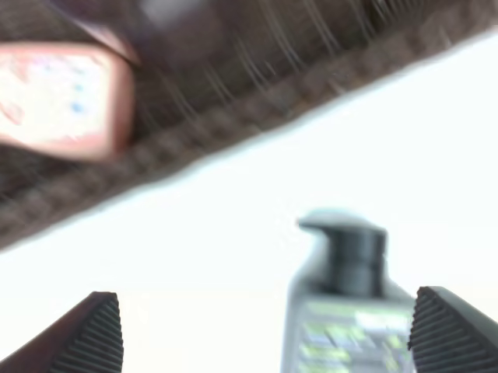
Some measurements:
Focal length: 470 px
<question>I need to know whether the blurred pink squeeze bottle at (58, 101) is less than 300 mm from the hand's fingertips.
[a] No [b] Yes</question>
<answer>b</answer>
